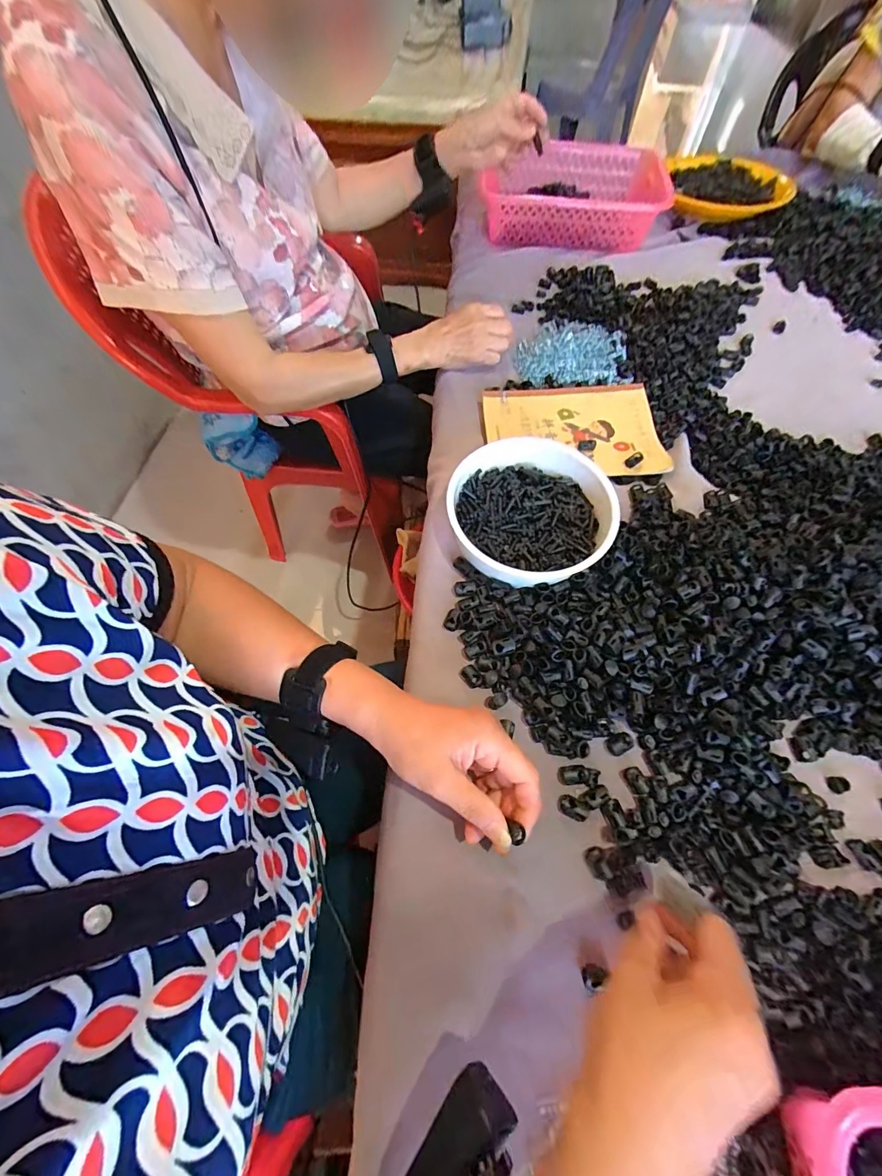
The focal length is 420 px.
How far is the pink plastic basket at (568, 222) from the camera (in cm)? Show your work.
Endpoints: (477, 187), (673, 199)
Actual size ≈ 33.2 cm
Size in pixels = sqrt((673 - 477)^2 + (199 - 187)^2) = 196 px
Distance = focal length * actual size / size in pixels = 420 * 33.2 / 196 = 71.1 cm
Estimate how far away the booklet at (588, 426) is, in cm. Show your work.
Endpoints: (484, 440), (657, 432)
Actual size ≈ 21.4 cm
Size in pixels = sqrt((657 - 484)^2 + (440 - 432)^2) = 173 px
Distance = focal length * actual size / size in pixels = 420 * 21.4 / 173 = 52.0 cm
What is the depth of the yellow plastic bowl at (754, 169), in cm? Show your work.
Endpoints: (673, 195), (795, 194)
Actual size ≈ 22.1 cm
Size in pixels = sqrt((795 - 673)^2 + (195 - 194)^2) = 122 px
Distance = focal length * actual size / size in pixels = 420 * 22.1 / 122 = 76.1 cm
